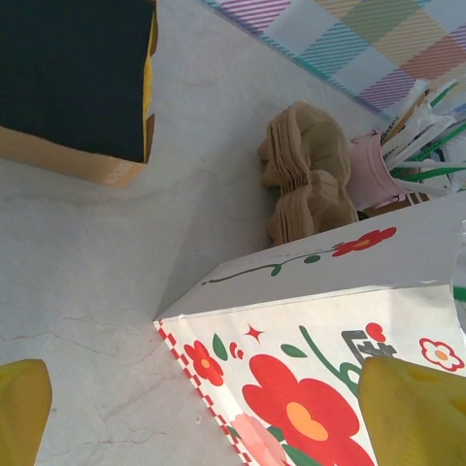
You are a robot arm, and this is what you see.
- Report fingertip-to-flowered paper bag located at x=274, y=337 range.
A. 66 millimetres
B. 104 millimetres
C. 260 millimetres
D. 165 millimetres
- D.
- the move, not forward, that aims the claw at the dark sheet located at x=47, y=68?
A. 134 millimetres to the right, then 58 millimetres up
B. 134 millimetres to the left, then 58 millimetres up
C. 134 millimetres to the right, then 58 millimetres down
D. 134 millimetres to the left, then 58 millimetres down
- B.
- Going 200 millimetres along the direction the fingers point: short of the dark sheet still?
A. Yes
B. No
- A.
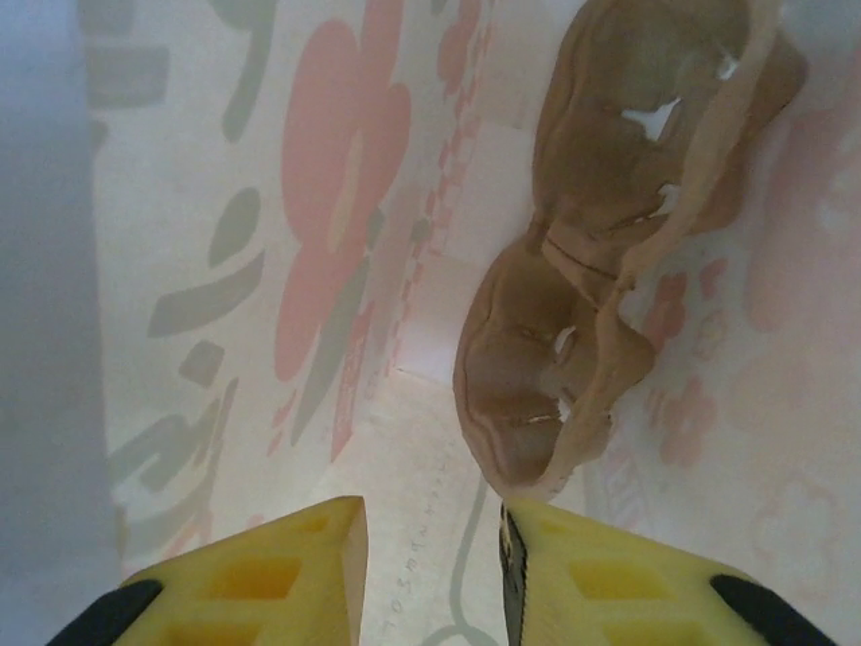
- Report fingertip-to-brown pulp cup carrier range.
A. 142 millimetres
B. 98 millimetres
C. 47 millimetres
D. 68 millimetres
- A.
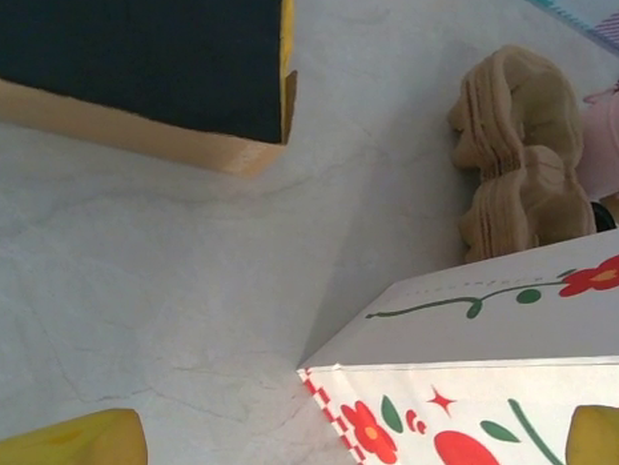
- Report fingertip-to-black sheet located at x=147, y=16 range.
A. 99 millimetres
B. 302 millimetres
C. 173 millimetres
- B.
